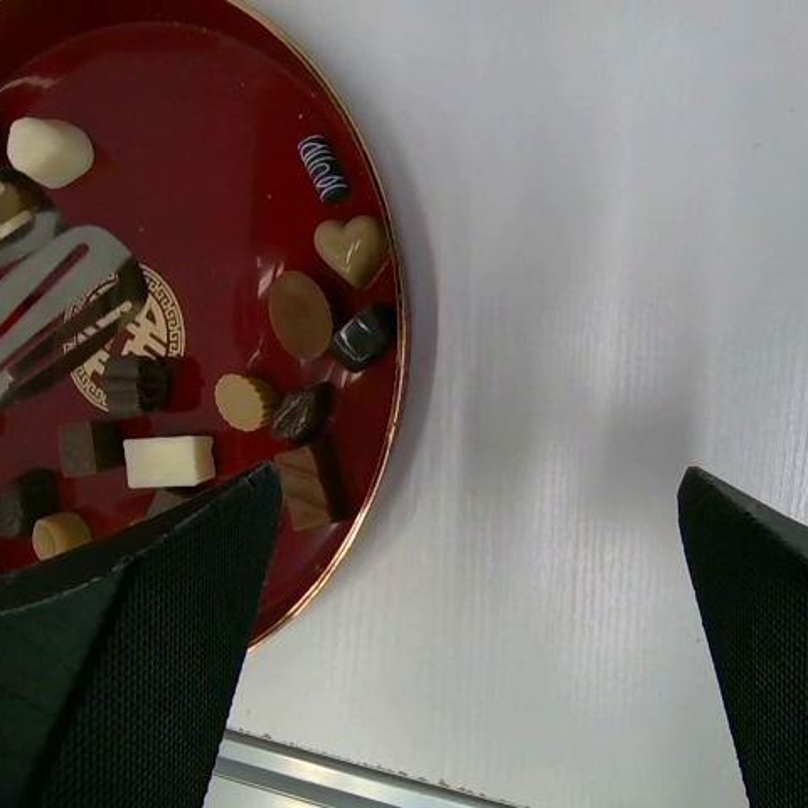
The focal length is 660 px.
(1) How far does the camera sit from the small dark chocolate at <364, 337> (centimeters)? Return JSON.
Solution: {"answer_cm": 24.1}
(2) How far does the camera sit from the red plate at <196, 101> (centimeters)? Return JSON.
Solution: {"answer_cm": 28.3}
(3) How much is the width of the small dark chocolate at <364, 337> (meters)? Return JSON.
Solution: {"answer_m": 0.016}
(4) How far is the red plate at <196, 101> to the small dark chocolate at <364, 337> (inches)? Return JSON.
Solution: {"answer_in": 5.5}
